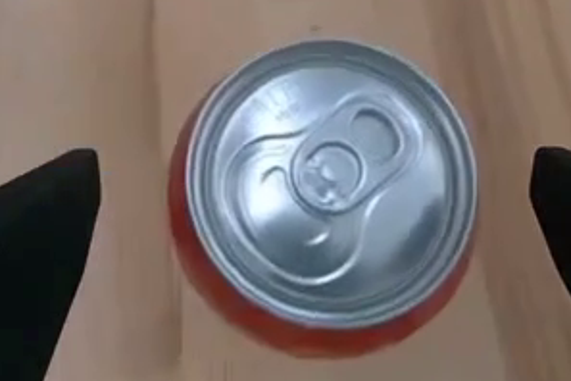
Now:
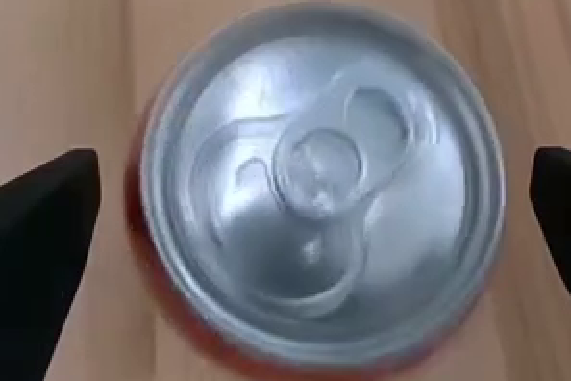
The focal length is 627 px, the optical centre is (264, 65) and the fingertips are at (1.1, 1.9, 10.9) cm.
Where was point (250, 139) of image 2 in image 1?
[272, 152]
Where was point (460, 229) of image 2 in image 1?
[441, 220]
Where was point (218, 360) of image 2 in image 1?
[246, 330]
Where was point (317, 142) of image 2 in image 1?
[325, 153]
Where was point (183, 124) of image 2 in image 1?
[217, 141]
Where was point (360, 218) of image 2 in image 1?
[361, 212]
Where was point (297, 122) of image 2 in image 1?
[309, 137]
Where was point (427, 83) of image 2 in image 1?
[416, 104]
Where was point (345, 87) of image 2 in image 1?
[348, 109]
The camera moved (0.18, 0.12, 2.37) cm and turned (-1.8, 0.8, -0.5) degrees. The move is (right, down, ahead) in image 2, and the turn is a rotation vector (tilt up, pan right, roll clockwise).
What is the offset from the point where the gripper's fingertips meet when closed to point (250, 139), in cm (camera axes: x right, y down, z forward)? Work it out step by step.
Same point in image 1: (272, 152)
Lens distortion: small
Corrected for the turn = (272, 152) rotated by (1.8, -0.8, 0.5) degrees = (263, 132)
Parallax in x = 263 − 250 = 13 px
Pixels from centre = 263 − 264 = -1 px
Depth = (focal length × move right − pixels from centre × move ahead) ÷ parallax = (627 × 0.18 − (-1) × 2.37) ÷ 13 = (112.86 − (-2.37)) ÷ 13 = 115.23 ÷ 13 = 8.9 cm
Right of the camera = (x − centre x) × depth ÷ focal length = (250 − 264) × 8.9 ÷ 627 = -0.2 cm
Down from the camera = (y − centre y) × depth ÷ focal length = (139 − 65) × 8.9 ÷ 627 = 1.1 cm
Offset = (right, down, depth) − fingertips = (-0.2, 1.1, 8.9) − (1.1, 1.9, 10.9) = (-1.3, -0.8, -2.0) cm
Between the fingers? maybe
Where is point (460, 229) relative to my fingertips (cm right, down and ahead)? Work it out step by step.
Same point in image 1: (441, 220)
Lens distortion: small
Corrected for the turn = (441, 220) rotated by (1.8, -0.8, 0.5) degrees = (429, 200)
Parallax in x = 429 − 460 = -31 px
Pixels from centre = 429 − 264 = 165 px
Depth = (focal length × move right − pixels from centre × move ahead) ÷ parallax = (627 × 0.18 − 165 × 2.37) ÷ (-31) = (112.86 − 391.05) ÷ (-31) = -278.19 ÷ (-31) = 9.0 cm
Right of the camera = (x − centre x) × depth ÷ focal length = (460 − 264) × 9.0 ÷ 627 = 2.8 cm
Down from the camera = (y − centre y) × depth ÷ focal length = (229 − 65) × 9.0 ÷ 627 = 2.4 cm
Offset = (right, down, depth) − fingertips = (2.8, 2.4, 9.0) − (1.1, 1.9, 10.9) = (1.7, 0.5, -1.9) cm
Between the fingers? yes
